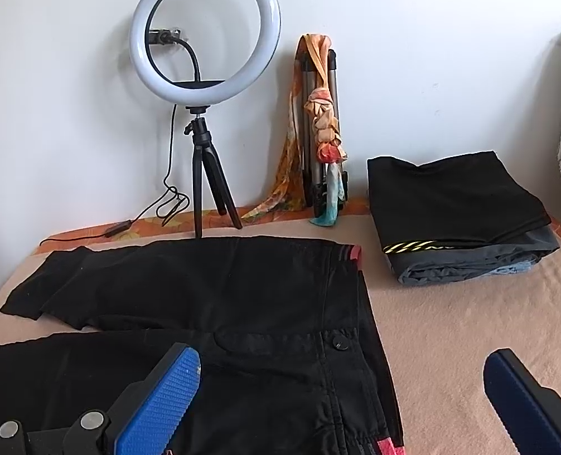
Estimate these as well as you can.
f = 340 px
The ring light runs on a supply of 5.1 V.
Which one is less deep in the scene, the spot at <311, 87> or the pants near <254, 346>?
=> the pants near <254, 346>
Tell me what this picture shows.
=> A gripper with blue-padded fingers is over black pants laid out on a cloth-covered surface, with a stack of folded clothes, a ring light and a scarf-draped stand near a white wall.
Is the scarf-draped stand near <323, 123> more distant from the camera than 72 centimeters?
=> no
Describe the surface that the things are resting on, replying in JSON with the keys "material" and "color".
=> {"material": "fabric", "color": "beige-pink"}
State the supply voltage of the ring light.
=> The ring light runs on 5.1 V.
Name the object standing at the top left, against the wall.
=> It is a ring light on a small black tripod.
Give me the range from the camera to the point near <504, 323>.
=> about 34.1 centimeters
